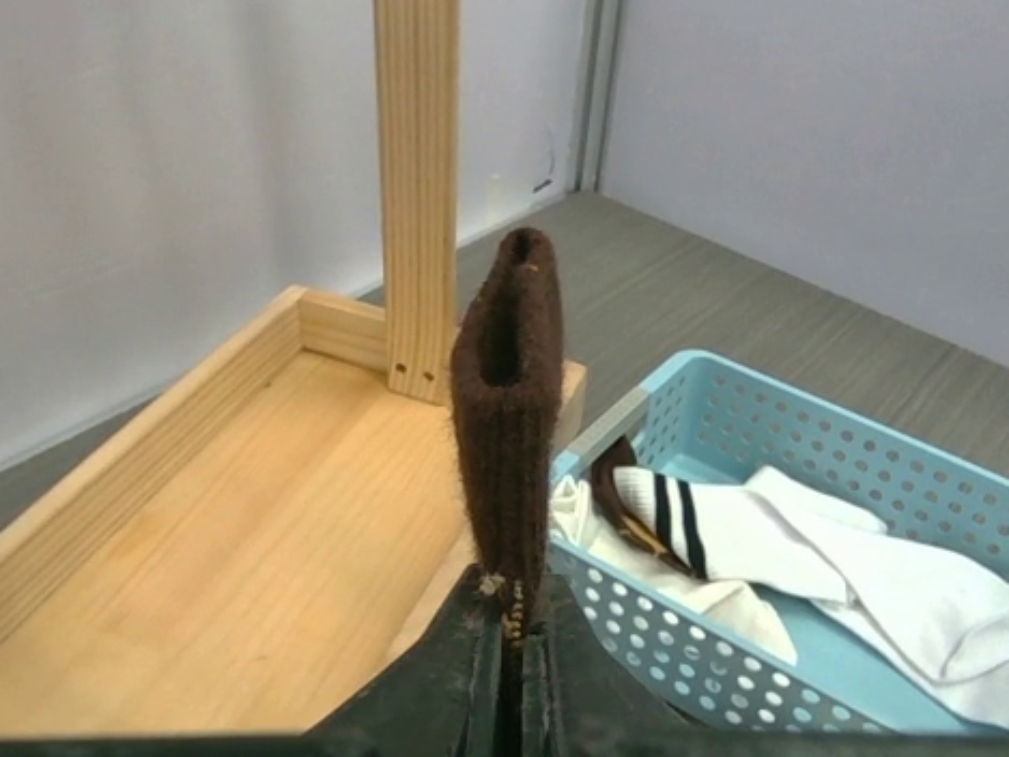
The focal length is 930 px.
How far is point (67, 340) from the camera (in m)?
0.623
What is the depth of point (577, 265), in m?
0.857
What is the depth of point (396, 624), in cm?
52.2
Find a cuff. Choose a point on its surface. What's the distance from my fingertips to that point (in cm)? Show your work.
Where the fingertips would meet: at (508, 588), depth ≈ 14.9 cm
Cuff: at (506, 396), depth ≈ 10.4 cm
Forward = object depth - fingertip depth = 10.4 - 14.9 = -4.5 cm
Right of the fingertips ≈ 0.0 cm
Down from the fingertips ≈ -2.7 cm
Straight-line distance = √(forward² + right² + down²) = √((-4.5)² + 0.0² + (-2.7)²) = 5.2 cm
